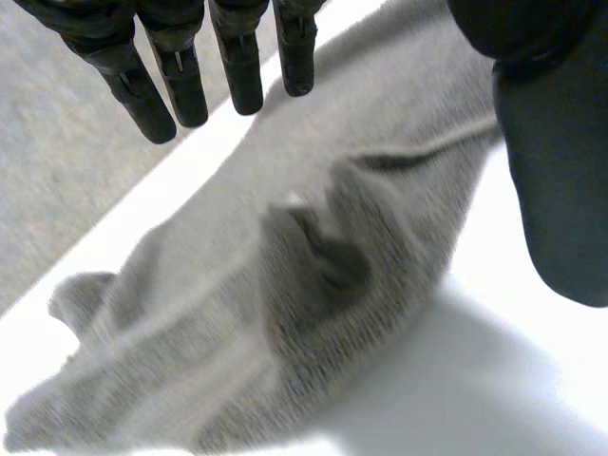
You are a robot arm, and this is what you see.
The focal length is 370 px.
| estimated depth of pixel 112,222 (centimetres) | 61.5 |
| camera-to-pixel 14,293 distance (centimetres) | 62.1 |
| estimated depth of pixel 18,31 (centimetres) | 55.5 |
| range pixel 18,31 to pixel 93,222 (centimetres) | 30.8 |
